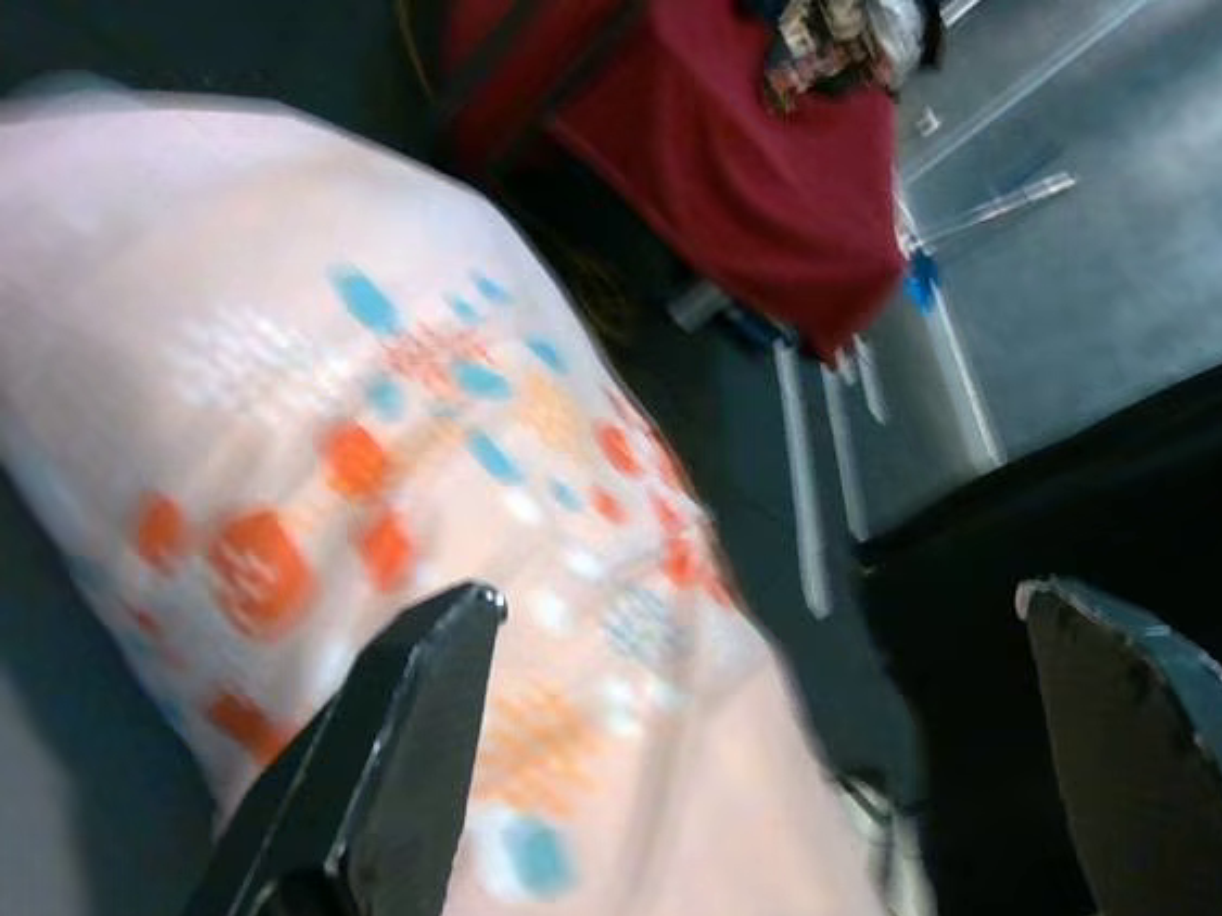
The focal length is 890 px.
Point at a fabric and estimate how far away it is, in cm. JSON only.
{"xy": [307, 400], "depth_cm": 32.3}
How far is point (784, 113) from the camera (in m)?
1.423
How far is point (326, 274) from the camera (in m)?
0.362
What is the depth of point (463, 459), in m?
0.344
